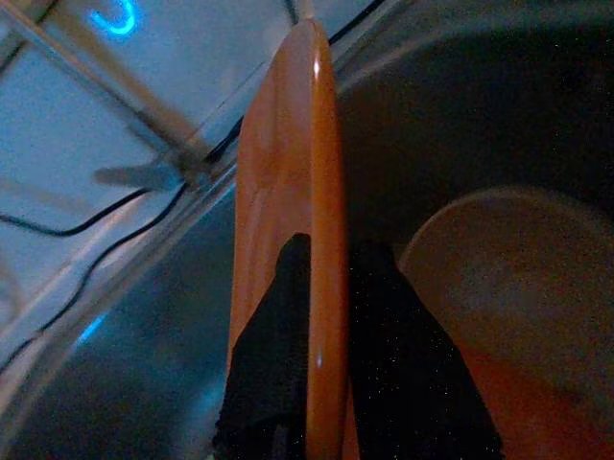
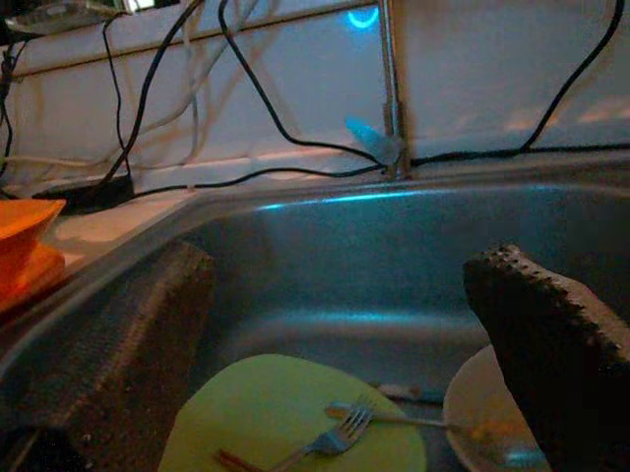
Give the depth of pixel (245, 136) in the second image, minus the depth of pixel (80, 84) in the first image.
0.217 m

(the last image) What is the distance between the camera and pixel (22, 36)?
approximately 0.540 m

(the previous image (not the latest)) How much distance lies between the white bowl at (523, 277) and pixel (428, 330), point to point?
approximately 0.208 m

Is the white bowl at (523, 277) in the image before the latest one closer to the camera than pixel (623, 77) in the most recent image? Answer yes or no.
yes

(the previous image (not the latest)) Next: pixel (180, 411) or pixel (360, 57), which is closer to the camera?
pixel (360, 57)

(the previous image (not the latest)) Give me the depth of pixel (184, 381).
approximately 0.392 m

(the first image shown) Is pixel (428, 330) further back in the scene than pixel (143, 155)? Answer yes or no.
no

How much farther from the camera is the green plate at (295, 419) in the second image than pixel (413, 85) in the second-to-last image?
0.102 m

